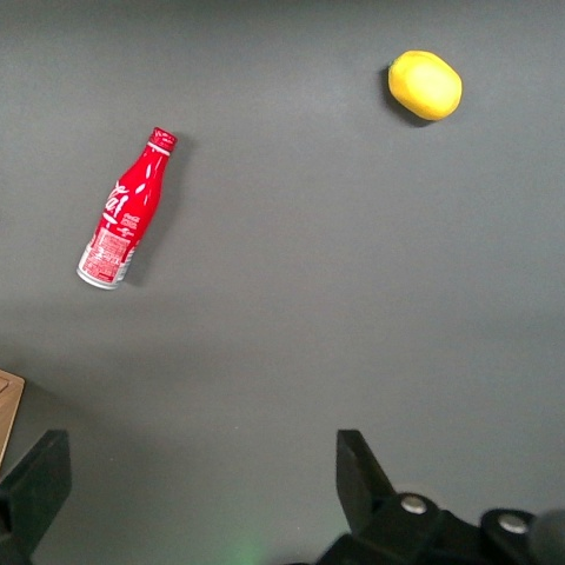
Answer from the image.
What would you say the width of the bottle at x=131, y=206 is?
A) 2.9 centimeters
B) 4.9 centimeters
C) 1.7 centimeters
B)
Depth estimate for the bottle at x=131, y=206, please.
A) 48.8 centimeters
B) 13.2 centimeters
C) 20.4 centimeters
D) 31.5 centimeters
A)
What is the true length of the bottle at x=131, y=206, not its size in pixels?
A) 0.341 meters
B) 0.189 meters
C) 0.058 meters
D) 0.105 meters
B)
